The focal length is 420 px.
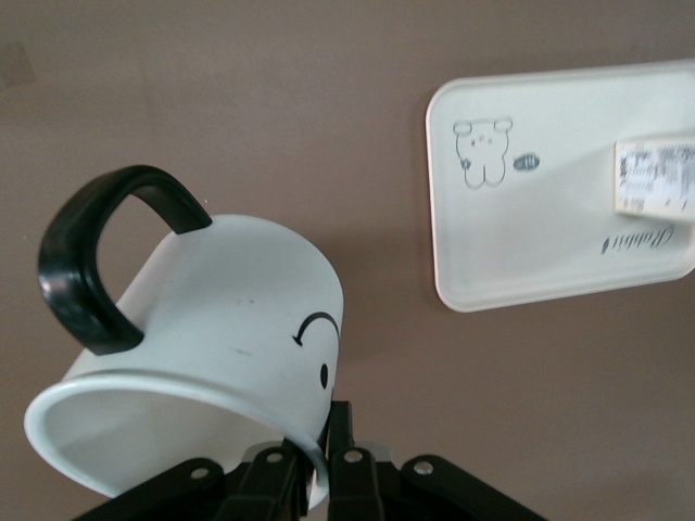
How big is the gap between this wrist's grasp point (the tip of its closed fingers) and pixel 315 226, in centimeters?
24.9

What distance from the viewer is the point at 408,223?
1.328 feet

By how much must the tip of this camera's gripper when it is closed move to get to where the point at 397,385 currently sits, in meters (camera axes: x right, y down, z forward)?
(0.059, 0.065, 0.277)

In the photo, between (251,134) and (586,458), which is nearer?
(251,134)

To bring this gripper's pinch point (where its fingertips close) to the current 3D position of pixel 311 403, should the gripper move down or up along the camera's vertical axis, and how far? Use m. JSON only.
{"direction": "up", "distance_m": 0.022}

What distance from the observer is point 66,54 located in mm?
332

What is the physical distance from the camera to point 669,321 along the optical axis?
479 mm

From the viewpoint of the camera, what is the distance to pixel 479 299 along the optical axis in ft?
1.406

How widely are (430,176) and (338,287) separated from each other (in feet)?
0.852

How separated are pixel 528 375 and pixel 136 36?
1.629ft

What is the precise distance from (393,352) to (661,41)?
0.401 metres

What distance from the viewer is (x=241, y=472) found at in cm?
11.7

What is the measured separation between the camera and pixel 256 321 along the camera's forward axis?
0.120m

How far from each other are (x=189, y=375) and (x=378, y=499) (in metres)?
0.052

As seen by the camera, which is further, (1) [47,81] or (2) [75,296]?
(1) [47,81]

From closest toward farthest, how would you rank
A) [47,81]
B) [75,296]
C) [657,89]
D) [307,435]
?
[75,296]
[307,435]
[47,81]
[657,89]

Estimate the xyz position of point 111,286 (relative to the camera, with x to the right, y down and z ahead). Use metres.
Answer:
(-0.215, 0.019, 0.375)

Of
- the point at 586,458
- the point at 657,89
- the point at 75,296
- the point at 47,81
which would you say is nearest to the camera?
the point at 75,296

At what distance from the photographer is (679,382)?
50.0cm

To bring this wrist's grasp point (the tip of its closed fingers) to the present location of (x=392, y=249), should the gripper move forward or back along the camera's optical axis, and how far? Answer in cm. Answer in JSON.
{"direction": "forward", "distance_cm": 24.4}

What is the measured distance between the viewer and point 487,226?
0.416 meters

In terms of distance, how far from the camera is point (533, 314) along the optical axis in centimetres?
44.8

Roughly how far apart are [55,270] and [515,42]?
0.418m

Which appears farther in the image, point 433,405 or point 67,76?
point 433,405

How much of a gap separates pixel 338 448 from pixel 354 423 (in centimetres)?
33.9

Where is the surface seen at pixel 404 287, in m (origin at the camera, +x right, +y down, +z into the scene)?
(0.053, 0.022, 0.418)

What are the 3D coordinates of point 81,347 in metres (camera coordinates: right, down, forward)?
(-0.247, 0.076, 0.383)
